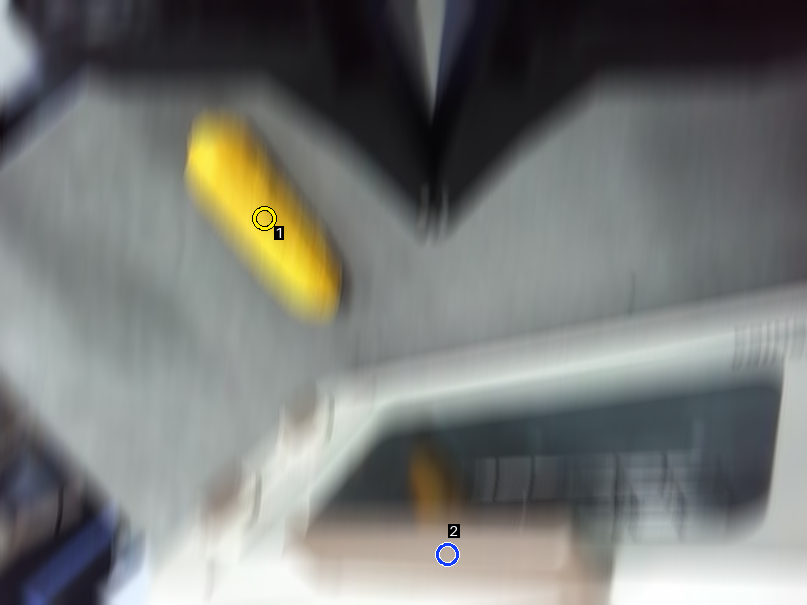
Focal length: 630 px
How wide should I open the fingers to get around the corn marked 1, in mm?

44 millimeters

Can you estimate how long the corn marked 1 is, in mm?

137 millimeters

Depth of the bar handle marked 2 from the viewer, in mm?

213 millimeters

